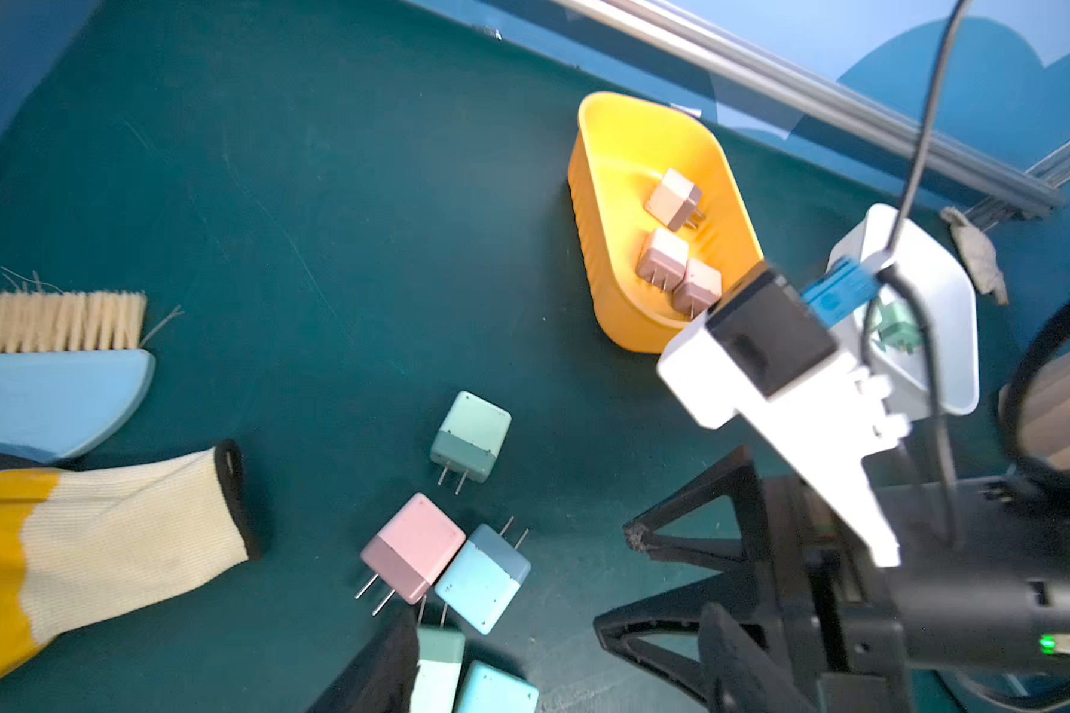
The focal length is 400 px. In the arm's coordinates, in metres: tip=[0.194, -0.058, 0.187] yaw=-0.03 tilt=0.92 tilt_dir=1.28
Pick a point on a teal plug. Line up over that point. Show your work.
Teal plug: pixel (472, 432)
Going straight down, the gripper lands at: (474, 578)
Gap right in the image: about -0.007 m
Gap up in the image: about 0.079 m
Image right, in the arm's axes = (cos(yaw), sin(yaw)) = (cos(-0.03), sin(-0.03)) = (1.000, -0.030)
Image up, in the arm's axes = (-sin(yaw), cos(yaw)) = (0.030, 1.000)
Move = gap right * image right + gap up * image up = -0.007 * (1.000, -0.030) + 0.079 * (0.030, 1.000) = (-0.005, 0.079) m
Goal = tip + move = (0.194, -0.058) + (-0.005, 0.079) = (0.189, 0.021) m
Distance to move = sqrt((-0.005)^2 + 0.079^2) = 0.079 m
Lined up to begin with (within 0.02 m)? 0.079 >= 0.02, so no
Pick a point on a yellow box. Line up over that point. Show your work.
Yellow box: pixel (639, 138)
Going straight down, the gripper lands at: (474, 578)
Gap right in the image: about 0.140 m
Gap up in the image: about 0.386 m
Image right, in the arm's axes = (cos(yaw), sin(yaw)) = (cos(-0.03), sin(-0.03)) = (1.000, -0.030)
Image up, in the arm's axes = (-sin(yaw), cos(yaw)) = (0.030, 1.000)
Move = gap right * image right + gap up * image up = 0.140 * (1.000, -0.030) + 0.386 * (0.030, 1.000) = (0.152, 0.382) m
Goal = tip + move = (0.194, -0.058) + (0.152, 0.382) = (0.346, 0.324) m
Distance to move = sqrt(0.152^2 + 0.382^2) = 0.411 m
Lined up to begin with (within 0.02 m)? 0.411 >= 0.02, so no
